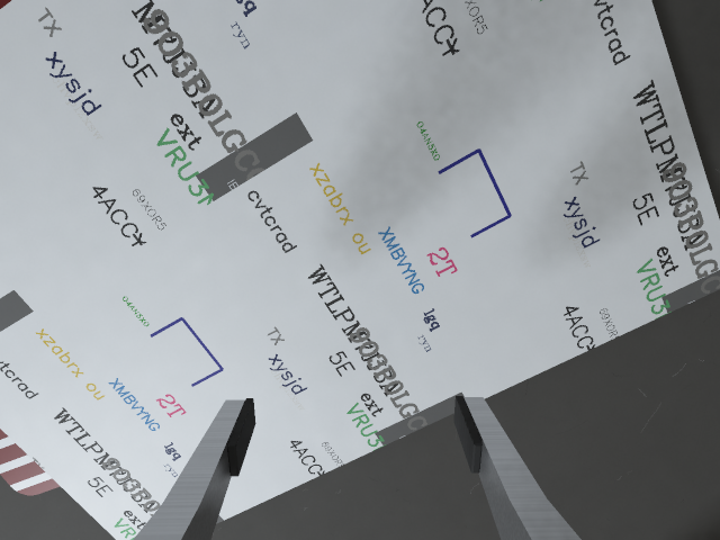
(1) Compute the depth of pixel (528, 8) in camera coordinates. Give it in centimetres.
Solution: 14.3
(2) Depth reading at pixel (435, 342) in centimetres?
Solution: 18.4
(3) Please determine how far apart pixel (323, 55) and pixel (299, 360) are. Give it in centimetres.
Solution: 11.5
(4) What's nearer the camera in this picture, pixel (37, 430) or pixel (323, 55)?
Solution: pixel (323, 55)
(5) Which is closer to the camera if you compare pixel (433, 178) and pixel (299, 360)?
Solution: pixel (433, 178)
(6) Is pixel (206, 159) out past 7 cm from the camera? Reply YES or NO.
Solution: YES.
